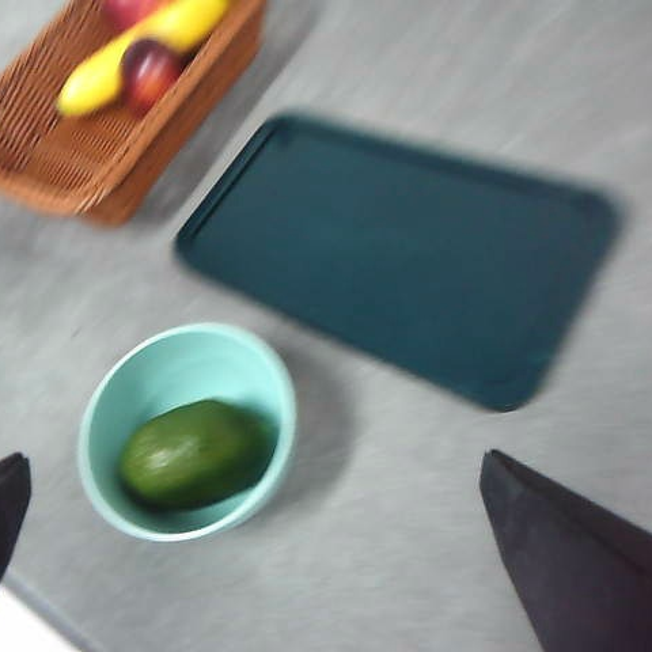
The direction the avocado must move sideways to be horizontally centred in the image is right.
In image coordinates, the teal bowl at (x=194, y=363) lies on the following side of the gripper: left.
